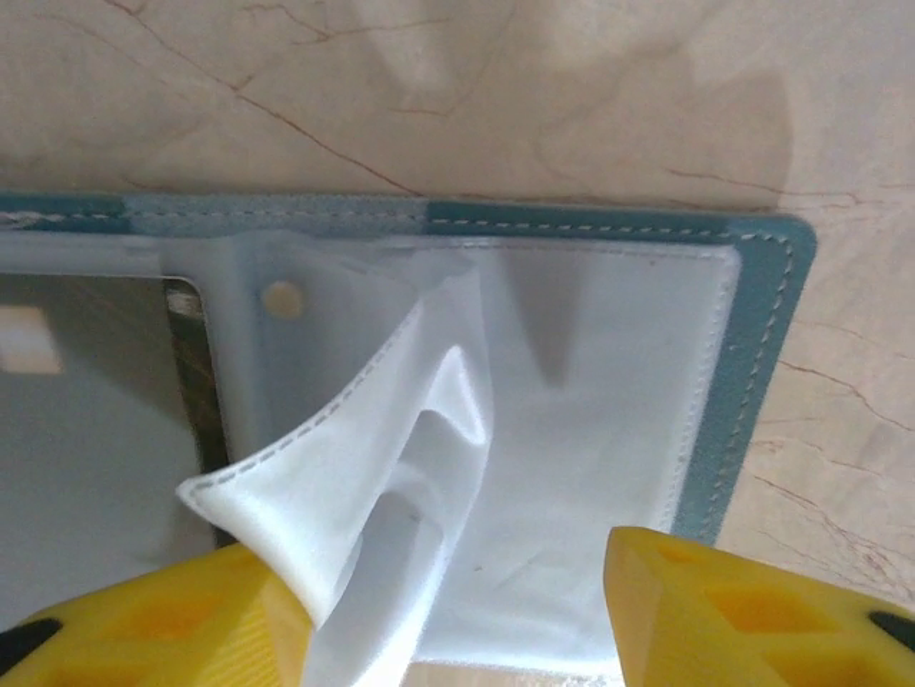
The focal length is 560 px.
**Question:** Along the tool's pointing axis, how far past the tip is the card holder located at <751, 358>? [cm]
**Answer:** It's 1.9 cm.

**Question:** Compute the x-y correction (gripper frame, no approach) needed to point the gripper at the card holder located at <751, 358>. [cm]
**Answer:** Shift 5.1 cm to the right and 2.7 cm up.

